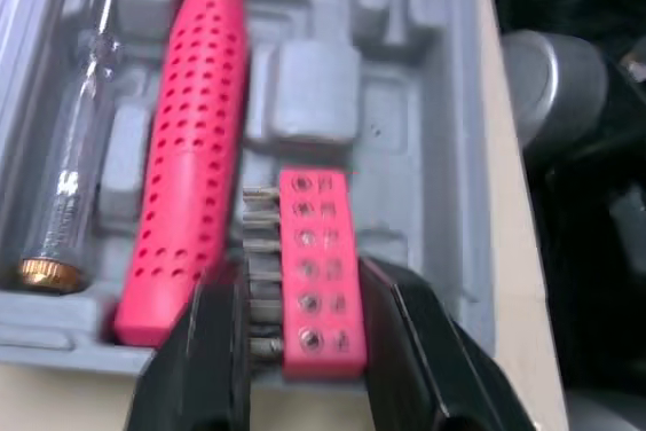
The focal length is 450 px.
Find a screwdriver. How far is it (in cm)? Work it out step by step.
Location: (196, 131)
Opposite edges: (148, 161), (233, 177)
Apparent size = sqrt((233 - 148)**2 + (177 - 161)**2) = 86 px
Real size ~ 2.1 cm
Depth = focal length * real size / apparent size = 450 * 2.1 / 86 = 11.0 cm
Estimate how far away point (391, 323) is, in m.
0.072
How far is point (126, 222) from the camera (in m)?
0.112
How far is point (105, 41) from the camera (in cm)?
12.2
